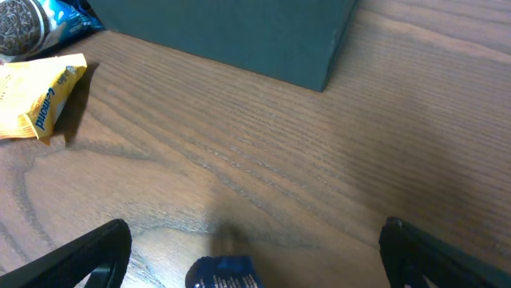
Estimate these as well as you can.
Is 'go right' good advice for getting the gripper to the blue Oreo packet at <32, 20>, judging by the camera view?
no
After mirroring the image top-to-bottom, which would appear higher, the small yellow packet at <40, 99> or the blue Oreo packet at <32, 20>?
the small yellow packet
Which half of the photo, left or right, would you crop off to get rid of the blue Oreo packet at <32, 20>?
left
